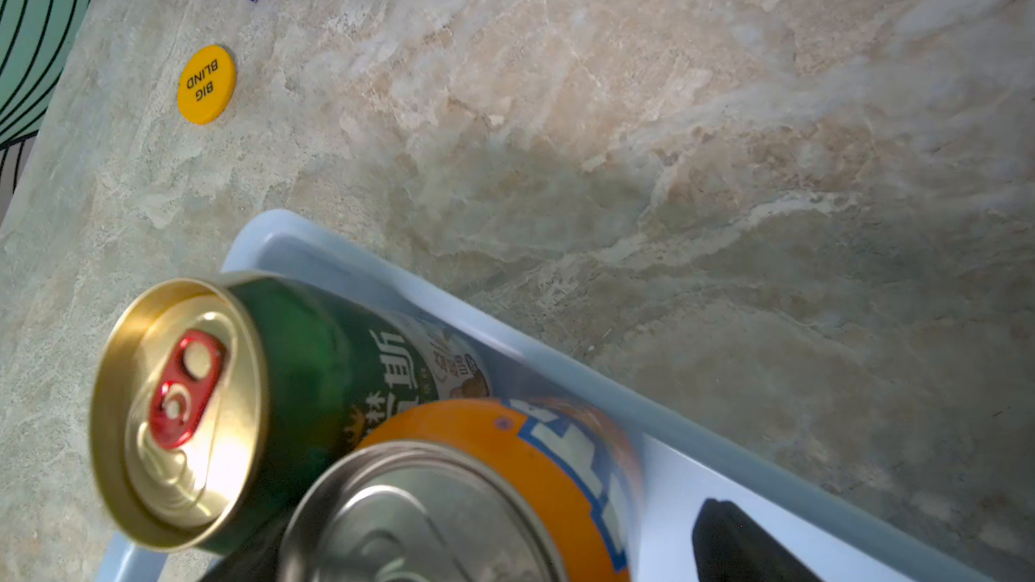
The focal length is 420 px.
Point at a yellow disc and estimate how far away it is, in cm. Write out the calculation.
Position in the image: (209, 75)
Edge pixels: (189, 120), (224, 49)
Apparent span = √((224 − 189)² + (120 − 49)²) = 79 px
Physical span ≈ 5.1 cm
Depth = focal length × physical span / apparent span = 420 × 5.1 / 79 = 27.1 cm
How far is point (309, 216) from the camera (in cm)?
23.8
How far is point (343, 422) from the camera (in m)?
0.093
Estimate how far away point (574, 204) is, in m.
0.186
